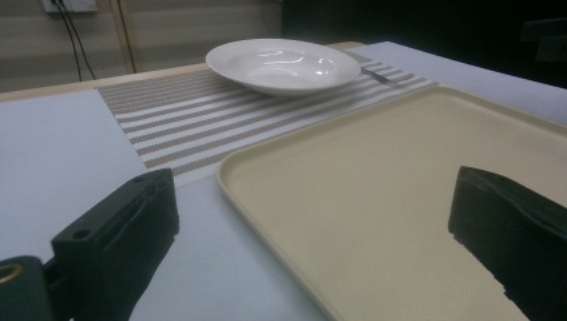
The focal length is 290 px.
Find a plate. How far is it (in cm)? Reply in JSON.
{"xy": [280, 67], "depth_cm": 45.4}
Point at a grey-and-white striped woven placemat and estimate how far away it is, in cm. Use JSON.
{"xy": [190, 117], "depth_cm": 32.3}
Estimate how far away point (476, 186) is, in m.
0.078
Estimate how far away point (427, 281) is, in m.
0.172
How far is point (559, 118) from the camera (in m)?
0.382
